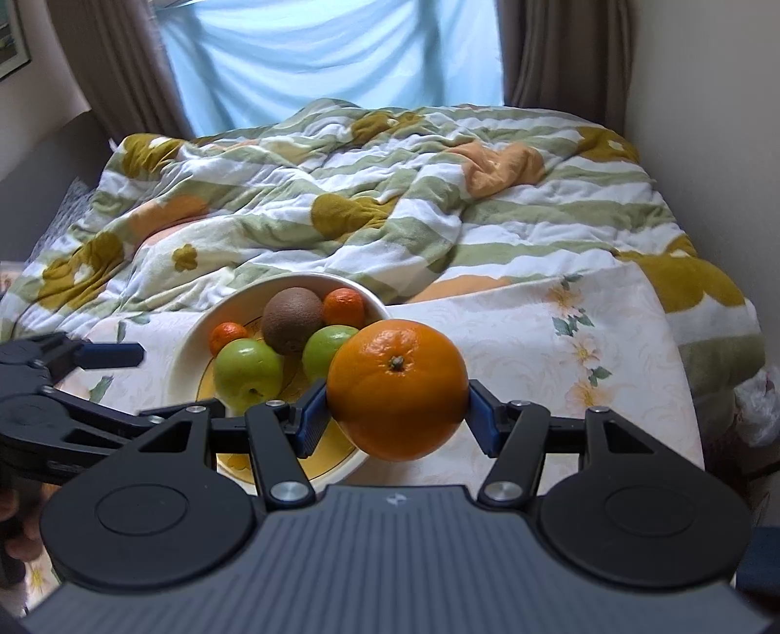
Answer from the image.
Query: Can you tell me if the big orange at (399, 379) is narrow enough for a gripper that opens to 3 centimeters?
Result: no
Query: In the camera's frame, what displacement brings the kiwi at (291, 318) to where the big orange at (399, 379) is? Give left/right, up/down and forward/back. Give it in centimeters.
Result: right by 7.8 centimeters, down by 1.1 centimeters and back by 15.3 centimeters
